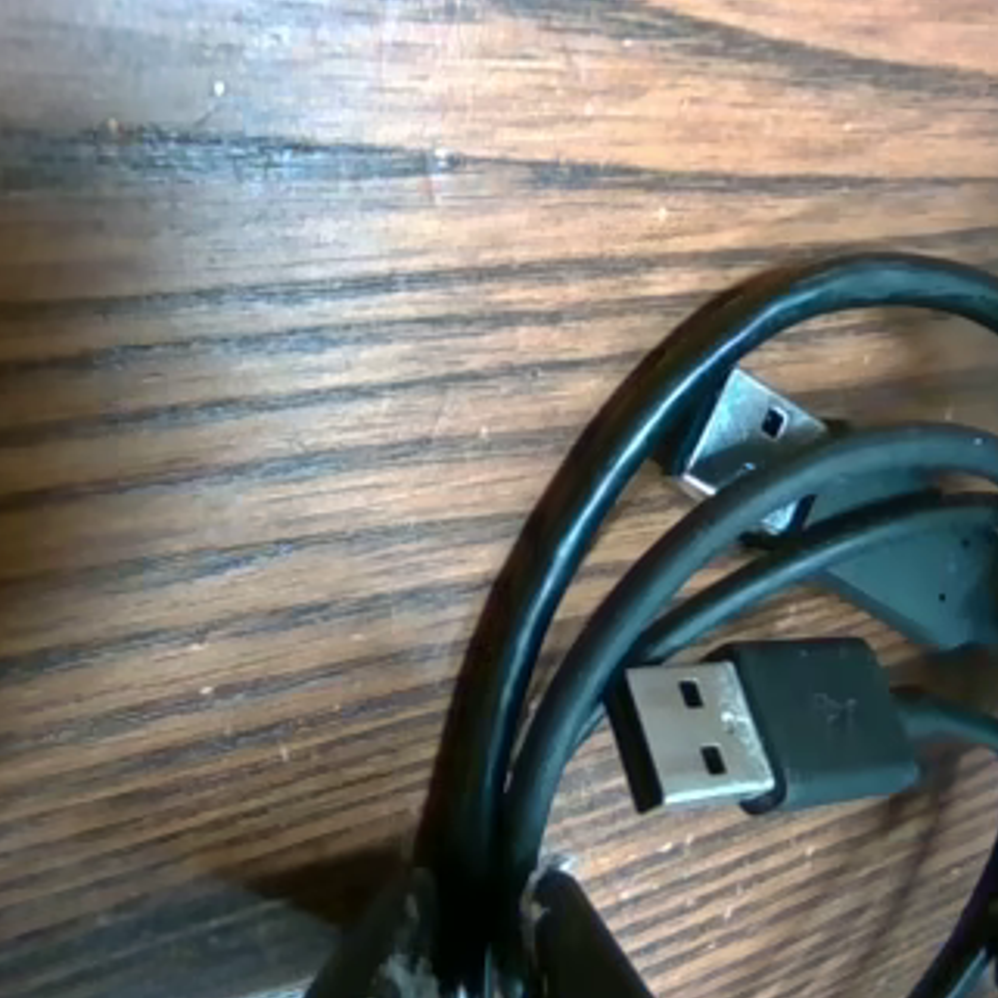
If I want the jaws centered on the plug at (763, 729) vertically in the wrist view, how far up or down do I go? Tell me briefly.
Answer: 1.8 cm up.
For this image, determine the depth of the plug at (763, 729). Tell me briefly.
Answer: Somewhere near 9.1 cm.
